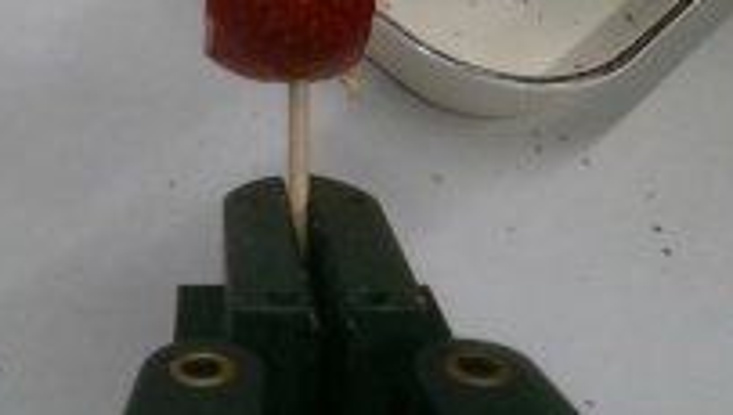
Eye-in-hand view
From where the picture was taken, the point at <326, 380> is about 0.08 metres away.
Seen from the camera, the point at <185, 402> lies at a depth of 0.06 metres.
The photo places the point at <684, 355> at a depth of 0.15 metres.
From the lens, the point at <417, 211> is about 0.15 metres away.
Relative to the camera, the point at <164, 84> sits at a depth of 0.15 metres.
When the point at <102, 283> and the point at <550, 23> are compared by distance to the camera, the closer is the point at <102, 283>.
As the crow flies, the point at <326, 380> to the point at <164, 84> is 0.09 metres.
